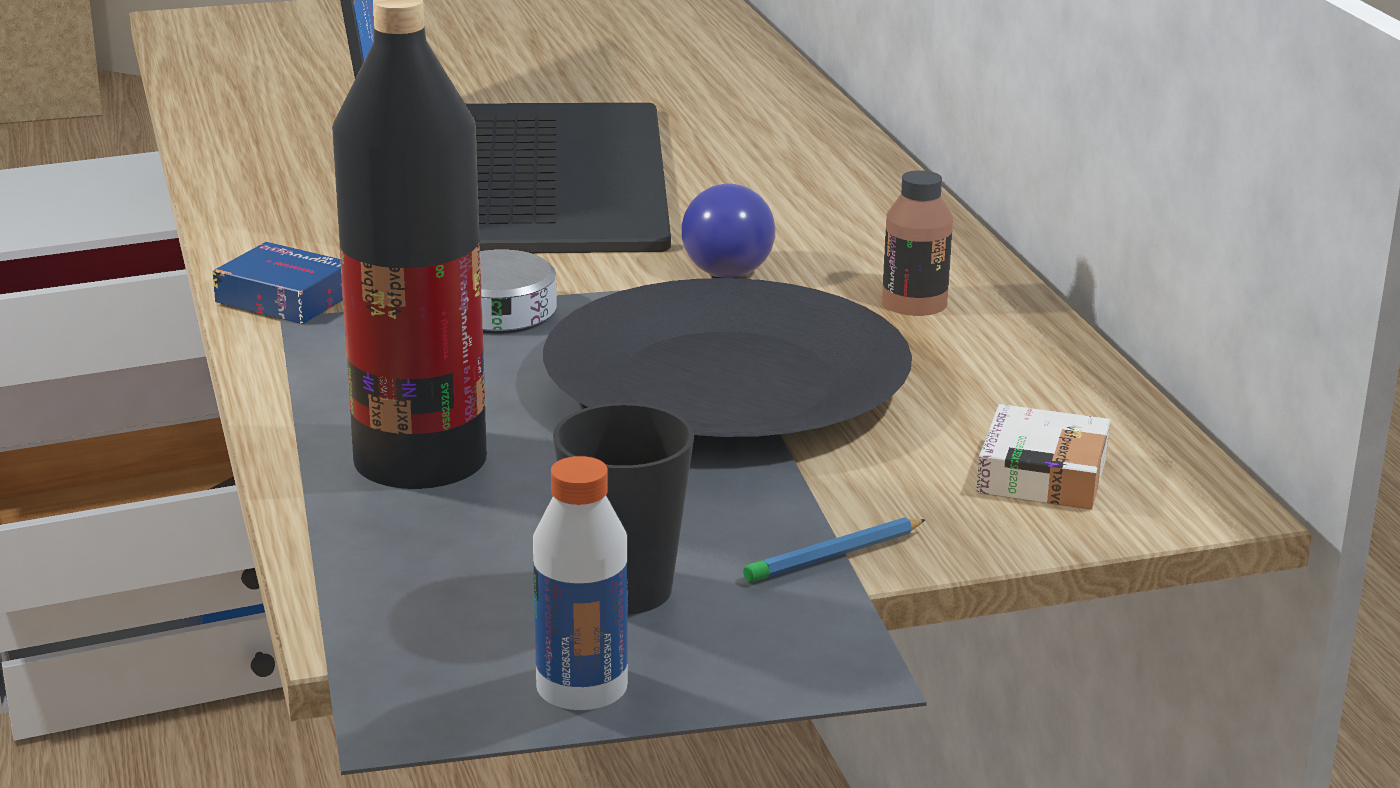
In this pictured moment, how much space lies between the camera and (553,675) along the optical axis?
4.054 ft

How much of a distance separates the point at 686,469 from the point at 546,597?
5.19 inches

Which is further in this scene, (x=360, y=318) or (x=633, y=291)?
(x=633, y=291)

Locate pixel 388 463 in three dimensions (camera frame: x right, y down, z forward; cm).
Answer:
(-20.0, 4.5, 145.7)

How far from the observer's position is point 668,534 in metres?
1.312

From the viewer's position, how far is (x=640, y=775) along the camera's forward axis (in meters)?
2.490

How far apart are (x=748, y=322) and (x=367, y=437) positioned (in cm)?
34.5

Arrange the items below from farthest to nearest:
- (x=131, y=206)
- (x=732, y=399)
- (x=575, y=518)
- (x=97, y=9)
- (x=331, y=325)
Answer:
(x=97, y=9), (x=131, y=206), (x=331, y=325), (x=732, y=399), (x=575, y=518)

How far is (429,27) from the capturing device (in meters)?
2.354

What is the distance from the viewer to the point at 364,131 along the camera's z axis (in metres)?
1.363

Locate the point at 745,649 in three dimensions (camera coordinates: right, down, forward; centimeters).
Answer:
(2.6, 14.6, 129.7)

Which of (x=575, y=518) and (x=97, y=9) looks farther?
(x=97, y=9)

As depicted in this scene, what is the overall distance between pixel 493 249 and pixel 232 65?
55.5 cm

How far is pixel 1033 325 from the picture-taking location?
1.707 m

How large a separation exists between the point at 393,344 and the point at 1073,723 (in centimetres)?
74.0

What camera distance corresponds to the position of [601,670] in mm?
1233

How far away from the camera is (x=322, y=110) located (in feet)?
6.955
